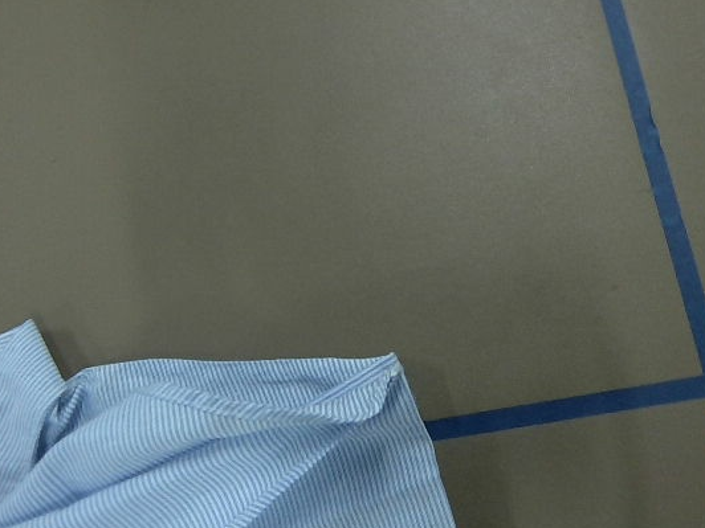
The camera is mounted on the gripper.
Query: Can you tell how far pixel 353,404 is from the camera, in centimetres? No need to be exact.
Result: 29
Query: Who's farther from the camera here, pixel 452,492 or pixel 168,80?
Result: pixel 168,80
Query: Checking: how far is pixel 224,449 from my camera right now, in centimetres? No need to be exact.
Result: 30
Query: Compute the norm of the vector from pixel 673,130 to pixel 452,492. In centimetres, please. No need to be exact.
Result: 21
